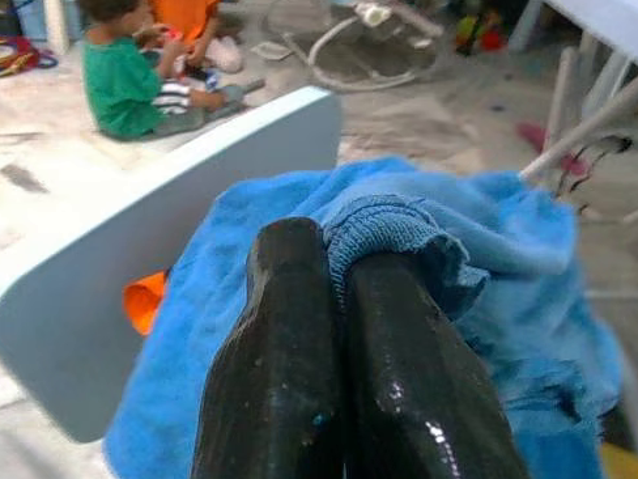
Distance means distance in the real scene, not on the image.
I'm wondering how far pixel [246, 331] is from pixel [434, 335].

0.9in.

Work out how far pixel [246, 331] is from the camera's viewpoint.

2.6in.

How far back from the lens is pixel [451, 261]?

3.5in.

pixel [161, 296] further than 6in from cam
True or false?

True.

